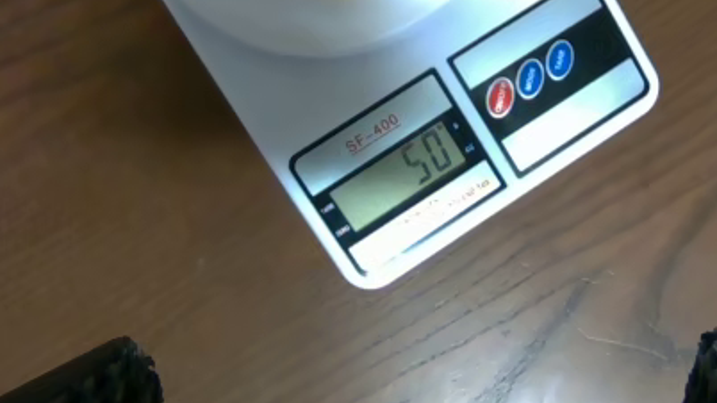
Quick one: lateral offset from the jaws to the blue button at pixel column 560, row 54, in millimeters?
I'd say 54 mm right.

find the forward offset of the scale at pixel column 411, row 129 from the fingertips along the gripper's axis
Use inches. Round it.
5 in ahead.

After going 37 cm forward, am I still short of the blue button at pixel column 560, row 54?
no

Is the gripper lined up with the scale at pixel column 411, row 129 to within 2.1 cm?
yes

